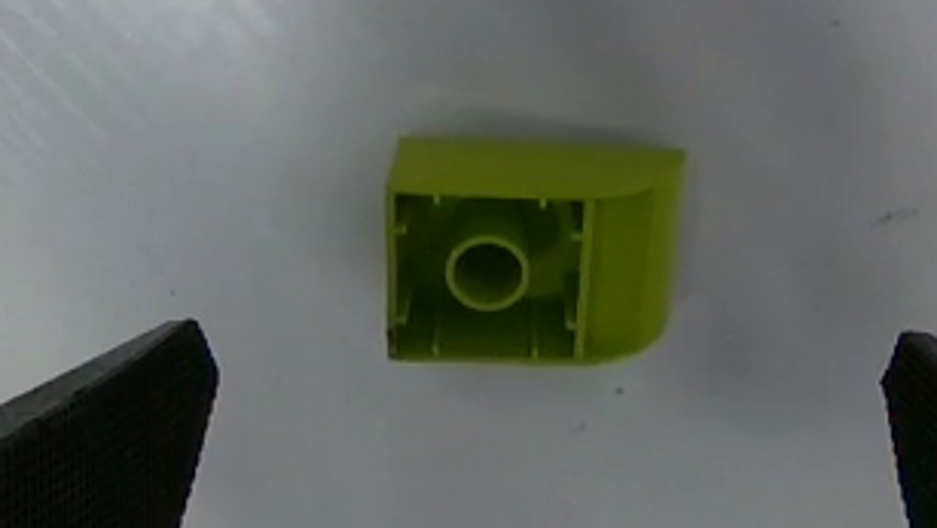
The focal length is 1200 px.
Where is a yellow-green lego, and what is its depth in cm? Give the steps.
Position in the image: (529, 251)
Endpoints: (386, 250), (676, 250)
Span in pixels = 676 - 386 = 290 px
True span ≈ 4.7 cm
Distance = focal length * true span / span in pixels = 1200 * 4.7 / 290 = 19.4 cm
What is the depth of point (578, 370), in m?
0.221
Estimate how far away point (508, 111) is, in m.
0.198
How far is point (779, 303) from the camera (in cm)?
21.6
